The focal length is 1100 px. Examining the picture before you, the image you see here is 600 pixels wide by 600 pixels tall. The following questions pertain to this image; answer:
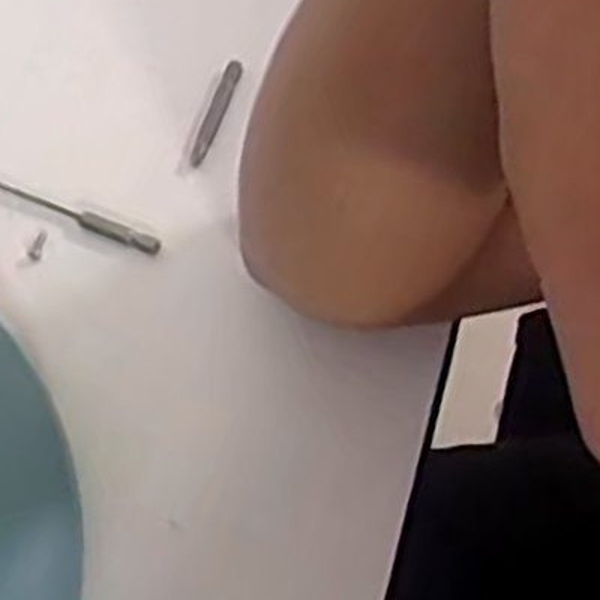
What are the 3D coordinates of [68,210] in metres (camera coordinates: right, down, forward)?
(-0.092, -0.035, 0.431)

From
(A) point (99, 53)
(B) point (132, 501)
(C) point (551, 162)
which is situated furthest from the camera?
(A) point (99, 53)

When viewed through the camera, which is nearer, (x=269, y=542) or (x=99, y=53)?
(x=269, y=542)

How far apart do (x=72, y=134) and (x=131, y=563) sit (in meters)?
0.172

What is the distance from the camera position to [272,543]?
1.361 ft

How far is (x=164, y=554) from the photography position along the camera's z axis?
407mm

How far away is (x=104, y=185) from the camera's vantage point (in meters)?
0.438

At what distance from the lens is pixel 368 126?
0.250m

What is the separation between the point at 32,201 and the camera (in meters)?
0.430

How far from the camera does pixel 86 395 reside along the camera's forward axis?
0.414m

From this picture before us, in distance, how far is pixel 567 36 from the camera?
0.144 meters

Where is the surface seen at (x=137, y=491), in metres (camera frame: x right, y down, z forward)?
(-0.061, 0.071, 0.410)

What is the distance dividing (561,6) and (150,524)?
0.998 feet

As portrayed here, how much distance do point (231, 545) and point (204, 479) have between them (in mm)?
26

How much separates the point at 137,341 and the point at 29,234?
61 mm

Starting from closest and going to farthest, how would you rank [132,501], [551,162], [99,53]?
[551,162] < [132,501] < [99,53]

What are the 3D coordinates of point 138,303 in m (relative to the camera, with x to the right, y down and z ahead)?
(-0.062, 0.001, 0.420)

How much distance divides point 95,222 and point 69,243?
1.3cm

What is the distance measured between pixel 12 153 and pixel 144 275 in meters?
0.077

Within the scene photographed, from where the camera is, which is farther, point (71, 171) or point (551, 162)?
point (71, 171)

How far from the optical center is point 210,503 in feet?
1.359

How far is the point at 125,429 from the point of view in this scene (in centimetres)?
41.4

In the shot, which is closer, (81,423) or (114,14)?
(81,423)
